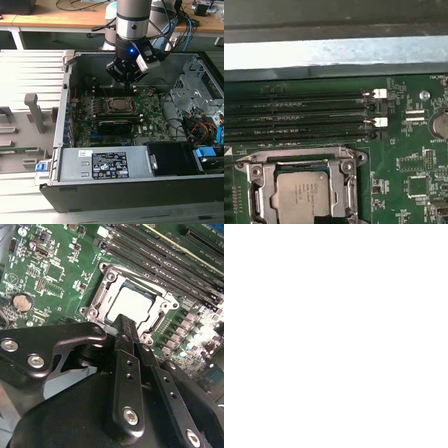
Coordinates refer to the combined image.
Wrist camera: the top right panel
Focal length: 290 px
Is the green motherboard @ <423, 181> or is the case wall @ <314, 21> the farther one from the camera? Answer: green motherboard
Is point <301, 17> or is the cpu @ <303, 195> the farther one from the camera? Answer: cpu @ <303, 195>
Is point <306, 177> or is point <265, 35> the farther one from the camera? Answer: point <306, 177>
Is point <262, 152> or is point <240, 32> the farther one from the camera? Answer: point <262, 152>
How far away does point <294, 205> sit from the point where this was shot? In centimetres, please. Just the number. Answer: 21.8
